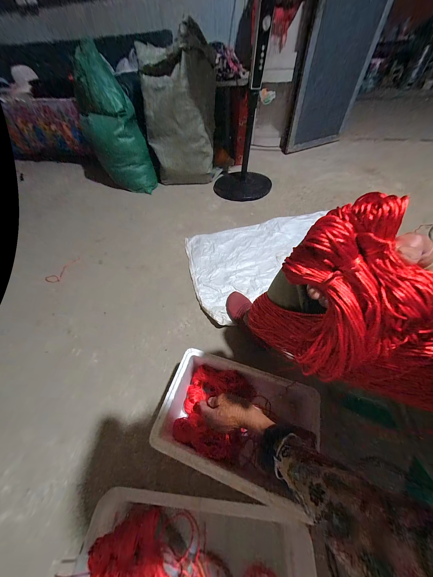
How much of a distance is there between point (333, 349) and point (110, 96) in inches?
63.48

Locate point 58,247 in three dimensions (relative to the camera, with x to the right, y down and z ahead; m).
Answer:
(-0.938, -0.245, 1.124)

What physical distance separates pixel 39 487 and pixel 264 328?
68.3 centimetres

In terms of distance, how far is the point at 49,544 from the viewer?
0.419 meters

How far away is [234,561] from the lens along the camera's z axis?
38.0 centimetres

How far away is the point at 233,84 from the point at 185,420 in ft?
5.857

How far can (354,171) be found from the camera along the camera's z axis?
136.2 cm

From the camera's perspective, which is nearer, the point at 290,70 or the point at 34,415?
the point at 34,415

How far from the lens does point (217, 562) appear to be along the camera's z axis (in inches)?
14.94

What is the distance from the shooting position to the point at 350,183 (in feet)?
4.181

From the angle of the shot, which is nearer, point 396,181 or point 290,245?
point 290,245

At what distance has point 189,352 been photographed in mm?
508

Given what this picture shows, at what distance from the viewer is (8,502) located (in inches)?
17.98

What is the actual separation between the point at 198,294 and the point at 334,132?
1933mm

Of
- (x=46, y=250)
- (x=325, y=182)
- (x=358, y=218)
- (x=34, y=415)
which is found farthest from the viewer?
(x=325, y=182)

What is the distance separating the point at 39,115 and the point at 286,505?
2.540 meters

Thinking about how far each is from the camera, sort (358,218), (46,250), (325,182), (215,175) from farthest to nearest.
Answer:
(215,175) → (325,182) → (46,250) → (358,218)

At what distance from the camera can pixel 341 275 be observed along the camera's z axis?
184 mm

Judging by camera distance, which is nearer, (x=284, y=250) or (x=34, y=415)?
(x=34, y=415)

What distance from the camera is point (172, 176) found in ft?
4.543

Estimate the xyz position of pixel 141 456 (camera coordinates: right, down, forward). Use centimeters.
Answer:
(-19.4, 43.3, 49.1)

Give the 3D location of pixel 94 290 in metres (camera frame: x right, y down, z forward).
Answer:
(-0.546, 0.008, 0.852)

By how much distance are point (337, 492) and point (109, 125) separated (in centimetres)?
169.4
